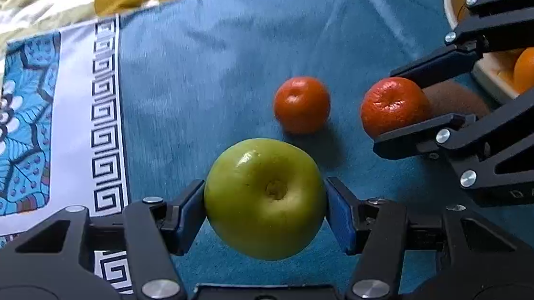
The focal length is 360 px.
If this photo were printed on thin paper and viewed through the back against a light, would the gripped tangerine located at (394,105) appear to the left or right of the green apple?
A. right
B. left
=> B
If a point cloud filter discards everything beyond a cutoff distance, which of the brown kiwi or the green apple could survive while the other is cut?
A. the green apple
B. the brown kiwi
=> A
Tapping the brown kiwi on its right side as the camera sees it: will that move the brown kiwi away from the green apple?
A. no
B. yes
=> A
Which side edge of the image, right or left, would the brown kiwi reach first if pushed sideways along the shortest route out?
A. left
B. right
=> B
